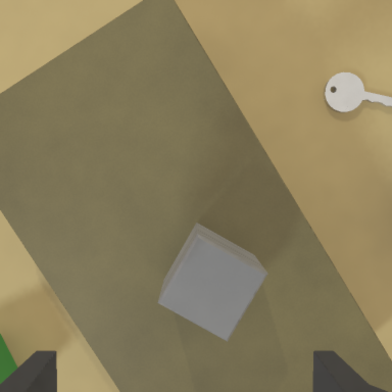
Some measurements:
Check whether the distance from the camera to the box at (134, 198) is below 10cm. No
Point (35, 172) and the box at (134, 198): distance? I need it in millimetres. About 49mm
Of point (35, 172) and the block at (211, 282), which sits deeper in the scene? Point (35, 172)
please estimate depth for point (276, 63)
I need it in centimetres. About 21.5cm
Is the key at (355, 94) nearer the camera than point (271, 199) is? No
